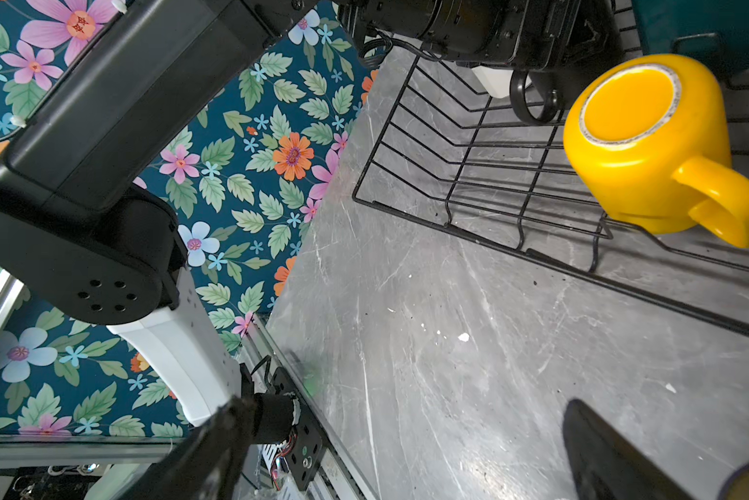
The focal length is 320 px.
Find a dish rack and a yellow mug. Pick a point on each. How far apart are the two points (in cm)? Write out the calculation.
Dish rack: at (471, 173), depth ≈ 43.5 cm
Yellow mug: at (645, 130), depth ≈ 18.1 cm
Offset across the image ≈ 4.6 cm
Depth offset = 43.5 − 18.1 = 25.4 cm
Total distance = √(offset across the image² + depth offset²) = √(4.6² + 25.4²) = 25.8 cm
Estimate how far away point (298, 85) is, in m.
0.75
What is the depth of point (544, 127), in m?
0.38
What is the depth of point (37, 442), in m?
0.57
